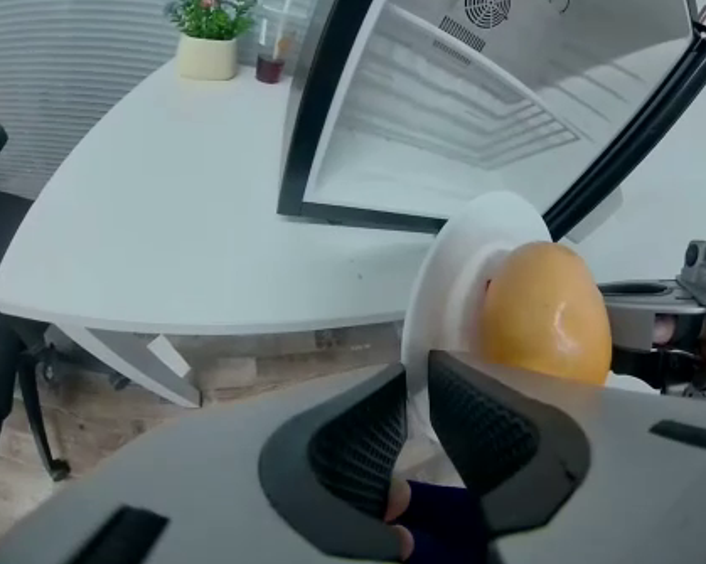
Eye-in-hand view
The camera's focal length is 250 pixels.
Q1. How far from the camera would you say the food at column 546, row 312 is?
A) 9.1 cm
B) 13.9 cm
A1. A

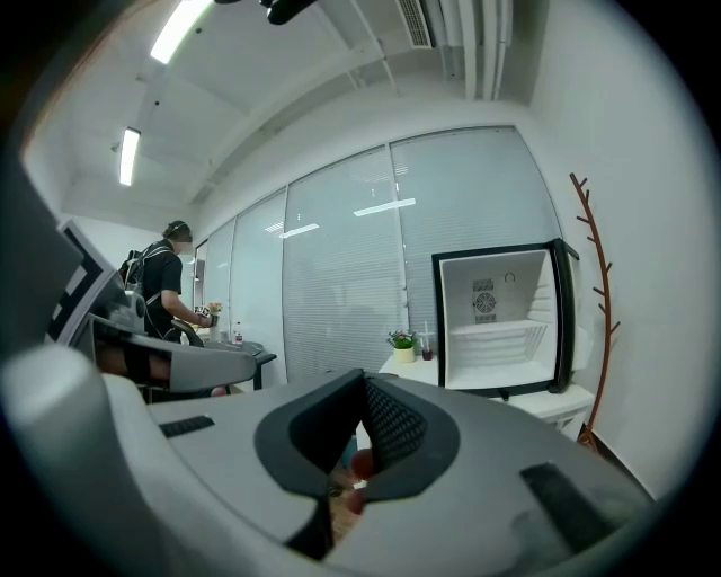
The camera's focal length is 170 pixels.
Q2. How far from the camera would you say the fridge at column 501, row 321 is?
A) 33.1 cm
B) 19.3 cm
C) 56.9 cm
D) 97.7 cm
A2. C

